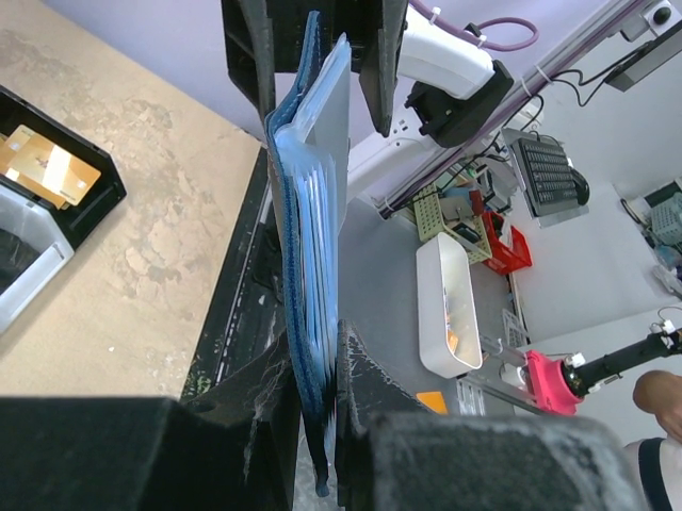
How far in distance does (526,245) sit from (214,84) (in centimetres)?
293.3

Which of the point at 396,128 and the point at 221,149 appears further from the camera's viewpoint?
the point at 221,149

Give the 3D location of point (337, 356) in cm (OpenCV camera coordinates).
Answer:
(-0.2, 2.5, 10.6)

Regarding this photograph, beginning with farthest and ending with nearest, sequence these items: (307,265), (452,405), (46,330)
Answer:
(452,405) > (46,330) > (307,265)

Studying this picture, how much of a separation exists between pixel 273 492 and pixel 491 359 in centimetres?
104.3

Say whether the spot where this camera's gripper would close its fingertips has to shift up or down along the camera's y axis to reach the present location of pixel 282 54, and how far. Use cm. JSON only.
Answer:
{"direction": "up", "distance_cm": 14.5}

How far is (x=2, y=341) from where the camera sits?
1.421 ft

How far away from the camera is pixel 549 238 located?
10.211 feet

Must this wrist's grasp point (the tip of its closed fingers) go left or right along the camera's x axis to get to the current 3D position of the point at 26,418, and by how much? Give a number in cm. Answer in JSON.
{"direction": "left", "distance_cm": 1.7}

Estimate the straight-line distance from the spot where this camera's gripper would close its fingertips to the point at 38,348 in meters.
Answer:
0.452

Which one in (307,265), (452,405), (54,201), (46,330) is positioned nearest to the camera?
(307,265)

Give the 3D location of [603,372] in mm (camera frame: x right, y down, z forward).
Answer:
(605, 266, 964)

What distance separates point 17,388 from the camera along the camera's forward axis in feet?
1.383

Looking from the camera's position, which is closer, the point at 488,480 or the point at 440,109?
the point at 488,480

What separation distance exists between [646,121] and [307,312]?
301.9cm

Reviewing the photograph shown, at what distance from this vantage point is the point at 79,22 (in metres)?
0.741

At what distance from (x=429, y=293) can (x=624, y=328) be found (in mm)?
2041

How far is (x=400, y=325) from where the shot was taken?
2.796ft

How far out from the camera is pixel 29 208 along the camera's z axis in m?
0.440

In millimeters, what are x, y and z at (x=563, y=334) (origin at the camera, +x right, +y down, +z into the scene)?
(1423, 496, 2700)

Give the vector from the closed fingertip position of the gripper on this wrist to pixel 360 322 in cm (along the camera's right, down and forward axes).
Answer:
(3.5, 9.4, 63.5)

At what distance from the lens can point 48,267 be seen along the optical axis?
0.462 metres

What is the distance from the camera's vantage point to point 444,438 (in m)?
0.032

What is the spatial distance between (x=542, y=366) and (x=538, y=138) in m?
0.565

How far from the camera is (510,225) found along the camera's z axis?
3.284 metres

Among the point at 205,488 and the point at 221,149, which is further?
the point at 221,149

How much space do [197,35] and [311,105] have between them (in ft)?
2.525
